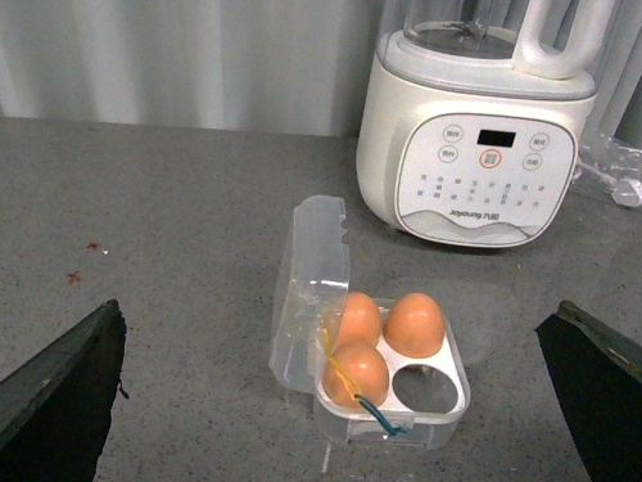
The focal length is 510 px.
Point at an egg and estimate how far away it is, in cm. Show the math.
Pixel: (414, 327)
Endpoints: (406, 355), (426, 296)
Size in the image = √((426 − 406)² + (355 − 296)²) = 62 px
Real size ≈ 4.5 cm
Depth = focal length × real size / size in the image = 510 × 4.5 / 62 = 37.0 cm
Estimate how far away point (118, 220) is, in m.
0.54
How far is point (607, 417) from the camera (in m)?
0.08
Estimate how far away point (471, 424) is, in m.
0.34
